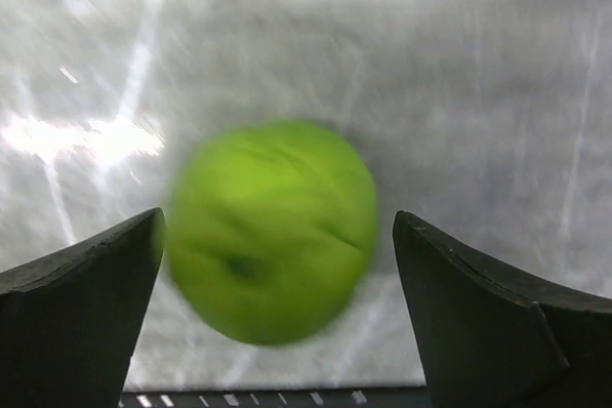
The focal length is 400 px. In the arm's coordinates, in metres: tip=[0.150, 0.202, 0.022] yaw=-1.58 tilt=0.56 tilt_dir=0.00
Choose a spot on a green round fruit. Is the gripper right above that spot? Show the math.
Green round fruit: pixel (271, 233)
Where the gripper would land: (277, 222)
Error right in the image ≈ -0.001 m
Error up in the image ≈ 0.003 m
Image right, in the arm's axes = (cos(yaw), sin(yaw)) = (cos(-1.58), sin(-1.58)) = (-0.009, -1.000)
Image up, in the arm's axes = (-sin(yaw), cos(yaw)) = (1.000, -0.009)
Move = error right × image right + error up × image up = -0.001 × (-0.009, -1.000) + 0.003 × (1.000, -0.009) = (0.003, 0.001) m
New position = tip + move = (0.150, 0.202) + (0.003, 0.001) = (0.153, 0.203) m
Distance to move = √(0.003² + 0.001²) = 0.003 m
Lined up (within 0.02 m)? 0.003 < 0.02, so yes
